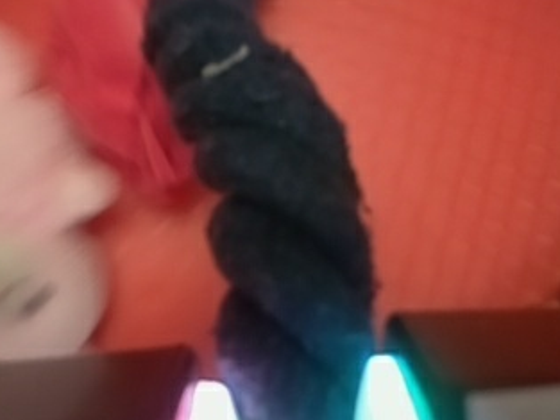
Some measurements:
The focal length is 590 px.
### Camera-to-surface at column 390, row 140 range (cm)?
About 16.2 cm.

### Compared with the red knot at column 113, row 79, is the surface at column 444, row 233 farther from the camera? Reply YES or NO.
YES.

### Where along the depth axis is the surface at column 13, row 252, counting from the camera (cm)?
About 11.9 cm.

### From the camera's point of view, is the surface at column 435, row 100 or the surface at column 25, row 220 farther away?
The surface at column 435, row 100.

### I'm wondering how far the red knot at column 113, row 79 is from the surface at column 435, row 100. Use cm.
About 8.7 cm.

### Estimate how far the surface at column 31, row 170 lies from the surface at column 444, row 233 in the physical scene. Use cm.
About 10.6 cm.

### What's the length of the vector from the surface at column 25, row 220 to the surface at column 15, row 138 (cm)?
About 1.7 cm.

